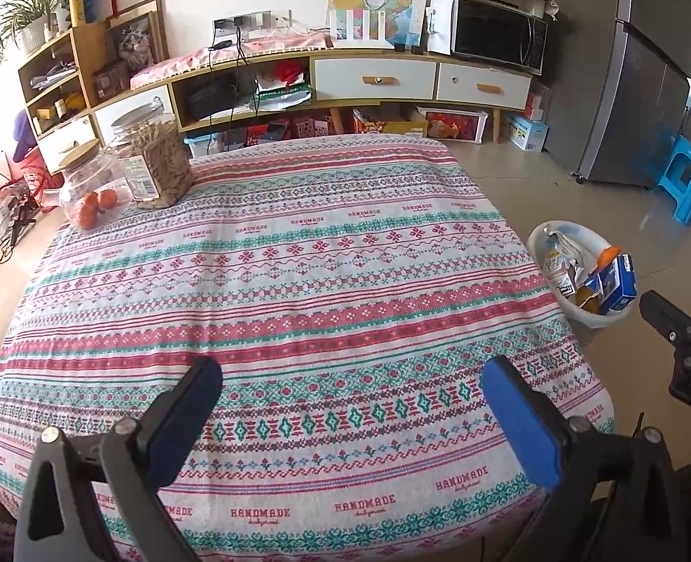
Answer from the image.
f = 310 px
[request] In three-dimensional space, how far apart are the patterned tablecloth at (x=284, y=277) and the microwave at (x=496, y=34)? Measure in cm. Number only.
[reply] 125.1
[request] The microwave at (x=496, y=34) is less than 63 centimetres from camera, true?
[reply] No.
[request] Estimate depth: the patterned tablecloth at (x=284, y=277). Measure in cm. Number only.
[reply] 31.3
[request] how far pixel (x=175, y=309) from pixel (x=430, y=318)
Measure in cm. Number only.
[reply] 25.0
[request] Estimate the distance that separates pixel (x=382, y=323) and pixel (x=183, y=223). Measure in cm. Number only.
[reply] 29.2
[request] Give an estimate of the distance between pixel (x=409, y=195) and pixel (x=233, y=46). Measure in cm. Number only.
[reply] 100.4
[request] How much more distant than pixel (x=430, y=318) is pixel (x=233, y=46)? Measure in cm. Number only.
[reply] 57.3
